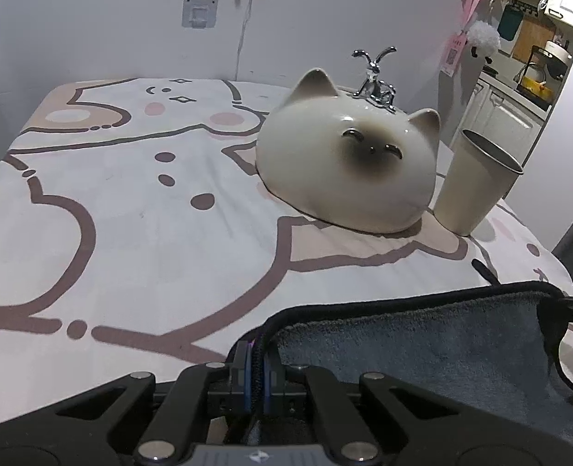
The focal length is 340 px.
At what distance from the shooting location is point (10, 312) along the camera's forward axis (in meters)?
0.160

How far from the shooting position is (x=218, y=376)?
9.9cm

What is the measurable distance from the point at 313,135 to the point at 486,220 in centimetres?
29.7

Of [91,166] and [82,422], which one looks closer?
[82,422]

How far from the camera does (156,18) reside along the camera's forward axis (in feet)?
1.507

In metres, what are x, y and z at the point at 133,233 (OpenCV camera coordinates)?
(-0.113, -0.001, 0.238)

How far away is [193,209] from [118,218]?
63mm

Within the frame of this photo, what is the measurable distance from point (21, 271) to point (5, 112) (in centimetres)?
49.1

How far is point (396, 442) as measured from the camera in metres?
0.063

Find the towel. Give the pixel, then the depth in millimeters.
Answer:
[420,349], 197 millimeters

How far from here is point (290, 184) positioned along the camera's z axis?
30.0 cm

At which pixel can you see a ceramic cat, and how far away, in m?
[348,164], 0.272 m

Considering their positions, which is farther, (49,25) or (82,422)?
(49,25)

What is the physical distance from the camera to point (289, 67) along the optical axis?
0.597m

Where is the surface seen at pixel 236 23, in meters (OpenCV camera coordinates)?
(-0.078, -0.365, 0.510)

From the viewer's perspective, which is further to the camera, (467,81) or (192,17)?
(467,81)

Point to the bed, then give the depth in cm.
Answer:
(148, 229), 24.6 cm

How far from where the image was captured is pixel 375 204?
0.288m

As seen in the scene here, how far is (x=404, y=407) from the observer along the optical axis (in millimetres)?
72

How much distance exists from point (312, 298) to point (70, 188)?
0.743 feet
